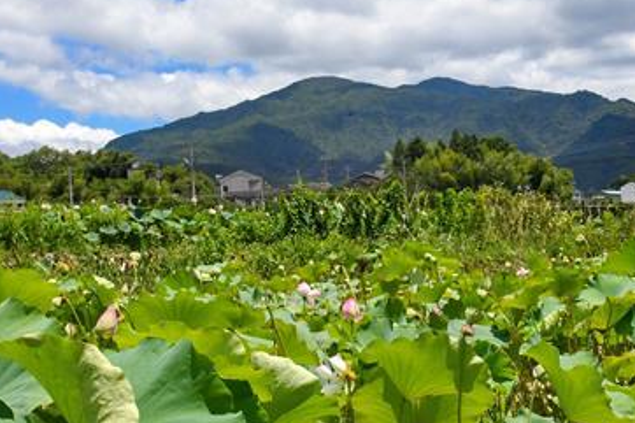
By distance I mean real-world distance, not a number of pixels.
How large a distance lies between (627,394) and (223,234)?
10590 millimetres

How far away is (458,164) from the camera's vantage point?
6974 cm

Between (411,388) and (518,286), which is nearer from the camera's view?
(411,388)

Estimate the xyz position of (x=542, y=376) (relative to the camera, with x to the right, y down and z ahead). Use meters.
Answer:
(0.65, 0.47, 2.90)

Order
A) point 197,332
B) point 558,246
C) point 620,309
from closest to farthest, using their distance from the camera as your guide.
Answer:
1. point 197,332
2. point 620,309
3. point 558,246

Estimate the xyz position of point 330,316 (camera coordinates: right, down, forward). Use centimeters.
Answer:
(4, 33, 323)

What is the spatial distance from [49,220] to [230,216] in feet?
7.89

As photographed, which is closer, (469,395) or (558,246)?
(469,395)

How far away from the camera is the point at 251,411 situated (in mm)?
1541

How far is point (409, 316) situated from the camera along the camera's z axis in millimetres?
3316

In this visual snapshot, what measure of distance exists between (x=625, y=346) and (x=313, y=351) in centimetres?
158

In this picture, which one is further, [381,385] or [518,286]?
[518,286]

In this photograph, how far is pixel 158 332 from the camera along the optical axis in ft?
6.32

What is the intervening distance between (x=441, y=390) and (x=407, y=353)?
12cm

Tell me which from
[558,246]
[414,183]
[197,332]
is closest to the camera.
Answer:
[197,332]

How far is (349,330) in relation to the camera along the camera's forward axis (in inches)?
109

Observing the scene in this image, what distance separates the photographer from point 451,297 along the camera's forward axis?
3.38m

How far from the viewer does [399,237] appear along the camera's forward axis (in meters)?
12.9

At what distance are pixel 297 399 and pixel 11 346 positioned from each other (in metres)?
0.57

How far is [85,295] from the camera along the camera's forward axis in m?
3.12

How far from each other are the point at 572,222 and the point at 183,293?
10.1m

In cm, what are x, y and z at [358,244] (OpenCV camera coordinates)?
(47, 38, 1145)

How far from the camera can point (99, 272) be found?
7.87 m
